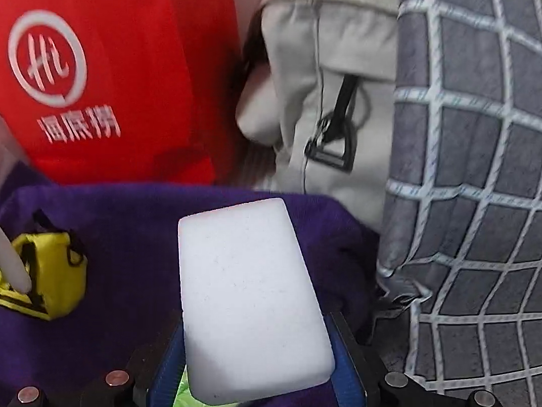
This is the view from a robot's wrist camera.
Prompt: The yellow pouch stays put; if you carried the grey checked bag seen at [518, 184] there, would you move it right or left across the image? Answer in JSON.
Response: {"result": "left"}

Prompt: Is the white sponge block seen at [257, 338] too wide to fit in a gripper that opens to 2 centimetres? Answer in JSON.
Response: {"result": true}

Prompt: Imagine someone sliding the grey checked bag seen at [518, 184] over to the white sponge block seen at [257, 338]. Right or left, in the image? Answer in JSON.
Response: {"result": "left"}

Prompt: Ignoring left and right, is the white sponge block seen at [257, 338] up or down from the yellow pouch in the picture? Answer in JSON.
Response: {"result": "down"}

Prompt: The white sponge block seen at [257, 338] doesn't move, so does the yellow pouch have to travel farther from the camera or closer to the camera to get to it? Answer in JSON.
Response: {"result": "closer"}

